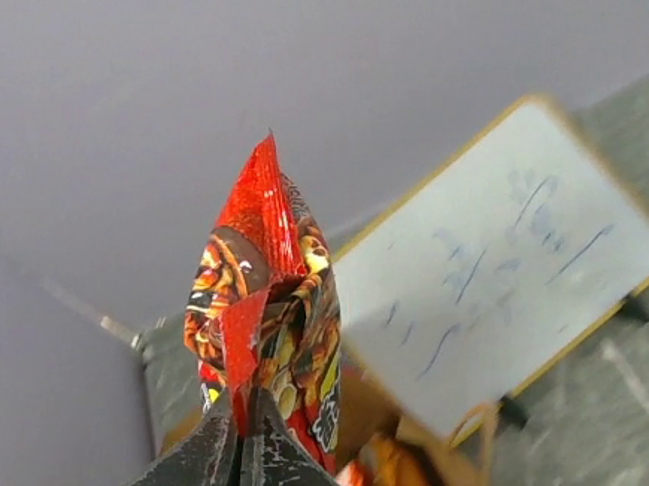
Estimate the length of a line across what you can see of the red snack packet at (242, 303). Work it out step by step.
True size ~ 4.4 cm
Opposite edges: (188, 303), (337, 303)
Apparent size = 337 - 188 = 149 px
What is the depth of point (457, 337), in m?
0.552
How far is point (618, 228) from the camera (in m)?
0.542
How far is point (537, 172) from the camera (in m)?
0.550
